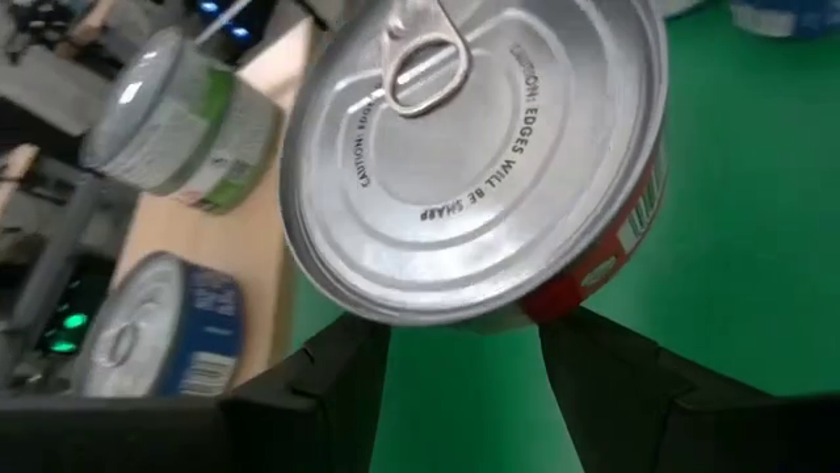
<question>In the camera image, with column numbers increasing rightward, does the can located at [162, 348] have a larger or smaller column number than the gripper? Return JSON.</question>
<answer>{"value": "smaller"}</answer>
<question>Which half of the picture would contain the part of the wooden board located at [231, 242], right or left, after a flip that keeps the left and right edges where they are? Return JSON.</question>
<answer>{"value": "left"}</answer>
<question>After mirroring the image left-to-right, on which side of the gripper, right or left, would the can located at [162, 348] sit? Return JSON.</question>
<answer>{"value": "right"}</answer>
